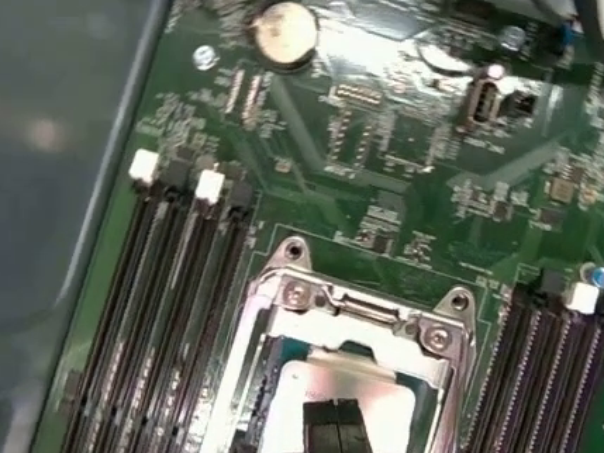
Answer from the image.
Let me know the depth of pixel (354, 172). Measure in inches.
7.1 in

Quick one: depth of pixel (159, 369), in inches?
7.1 in

Say the depth of pixel (338, 362). Measure in inches.
6.9 in

Distance of the cpu cover located at (307, 307) from the lens, in inches?
6.9 in

